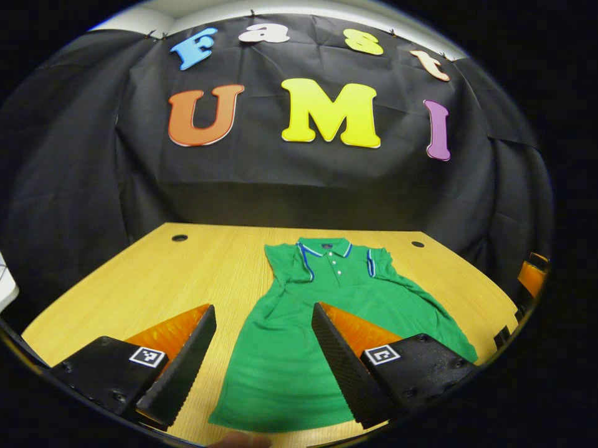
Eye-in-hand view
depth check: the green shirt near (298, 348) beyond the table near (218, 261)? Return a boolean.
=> False
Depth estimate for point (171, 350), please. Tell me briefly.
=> Point (171, 350) has a depth from the camera of 6.4 centimeters.
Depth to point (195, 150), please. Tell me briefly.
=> Point (195, 150) is at a depth of 58.2 centimeters.
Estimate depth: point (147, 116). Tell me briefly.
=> Point (147, 116) is at a depth of 49.8 centimeters.
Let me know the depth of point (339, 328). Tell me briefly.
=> The distance from the camera to point (339, 328) is 10.6 centimeters.
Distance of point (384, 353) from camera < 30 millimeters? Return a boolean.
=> False
